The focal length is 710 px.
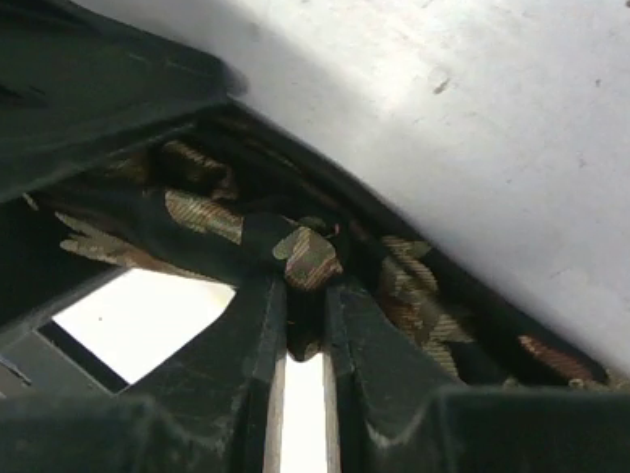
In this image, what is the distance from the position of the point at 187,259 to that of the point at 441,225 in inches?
1.97

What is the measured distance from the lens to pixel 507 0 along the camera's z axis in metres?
0.098

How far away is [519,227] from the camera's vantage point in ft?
0.407

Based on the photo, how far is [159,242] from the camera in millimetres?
141

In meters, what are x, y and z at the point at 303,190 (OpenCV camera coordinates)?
(-0.002, -0.009, 0.140)

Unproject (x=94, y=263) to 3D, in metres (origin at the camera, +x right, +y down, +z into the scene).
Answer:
(-0.050, 0.006, 0.160)

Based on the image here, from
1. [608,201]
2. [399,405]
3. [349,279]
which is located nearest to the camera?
[399,405]

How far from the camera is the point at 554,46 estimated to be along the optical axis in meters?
0.098

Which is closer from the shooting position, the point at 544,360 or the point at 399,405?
the point at 399,405

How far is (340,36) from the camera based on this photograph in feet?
0.389

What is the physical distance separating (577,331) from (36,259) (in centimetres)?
11.4

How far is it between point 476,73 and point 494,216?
2.9cm

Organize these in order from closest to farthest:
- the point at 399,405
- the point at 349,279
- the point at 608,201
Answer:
the point at 399,405
the point at 608,201
the point at 349,279

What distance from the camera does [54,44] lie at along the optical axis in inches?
5.00

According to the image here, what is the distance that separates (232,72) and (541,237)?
0.220 ft

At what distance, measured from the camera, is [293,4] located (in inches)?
4.70

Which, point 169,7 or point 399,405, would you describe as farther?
point 169,7

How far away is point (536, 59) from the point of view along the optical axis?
3.98 inches

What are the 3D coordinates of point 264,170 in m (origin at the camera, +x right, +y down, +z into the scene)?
(-0.010, -0.013, 0.142)

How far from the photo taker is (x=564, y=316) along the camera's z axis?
0.433 ft

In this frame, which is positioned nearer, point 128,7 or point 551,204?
point 551,204

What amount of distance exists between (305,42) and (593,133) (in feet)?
0.169

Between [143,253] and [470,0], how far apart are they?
0.280 feet
